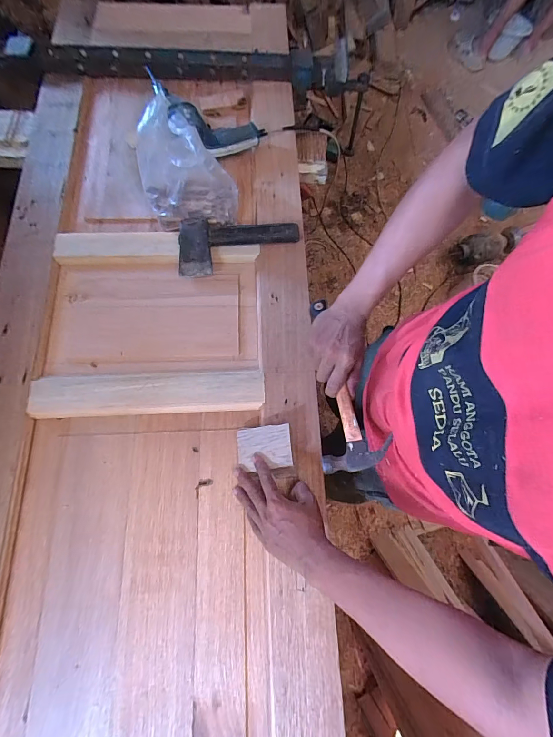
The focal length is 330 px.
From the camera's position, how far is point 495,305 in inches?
9.69

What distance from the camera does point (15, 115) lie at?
81.8 centimetres

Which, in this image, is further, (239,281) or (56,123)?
(56,123)

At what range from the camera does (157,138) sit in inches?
23.01

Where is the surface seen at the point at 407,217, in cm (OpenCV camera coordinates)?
(16.6, -19.5, 42.1)

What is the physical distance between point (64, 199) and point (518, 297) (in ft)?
2.837

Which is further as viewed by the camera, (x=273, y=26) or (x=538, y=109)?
(x=273, y=26)

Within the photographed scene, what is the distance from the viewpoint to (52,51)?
0.821 m

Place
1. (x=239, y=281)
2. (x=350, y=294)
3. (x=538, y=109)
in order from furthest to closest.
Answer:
1. (x=239, y=281)
2. (x=350, y=294)
3. (x=538, y=109)

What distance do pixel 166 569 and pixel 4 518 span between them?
0.915 feet

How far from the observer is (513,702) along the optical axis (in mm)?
269

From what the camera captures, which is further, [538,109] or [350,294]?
[350,294]

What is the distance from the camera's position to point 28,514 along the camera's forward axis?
0.561m

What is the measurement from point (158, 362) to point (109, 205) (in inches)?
15.54

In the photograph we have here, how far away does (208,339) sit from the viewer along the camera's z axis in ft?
2.110

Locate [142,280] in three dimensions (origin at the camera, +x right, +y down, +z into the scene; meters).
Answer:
(-0.272, -0.183, 0.668)

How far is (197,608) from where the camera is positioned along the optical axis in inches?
21.00

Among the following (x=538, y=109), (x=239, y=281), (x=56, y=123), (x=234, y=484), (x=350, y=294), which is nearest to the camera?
(x=538, y=109)

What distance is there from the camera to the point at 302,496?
0.518m

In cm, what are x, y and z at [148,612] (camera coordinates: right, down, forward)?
(-19.7, 36.9, 52.7)

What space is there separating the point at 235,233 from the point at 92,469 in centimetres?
51.2

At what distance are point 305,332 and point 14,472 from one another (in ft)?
1.842

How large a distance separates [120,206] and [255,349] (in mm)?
454
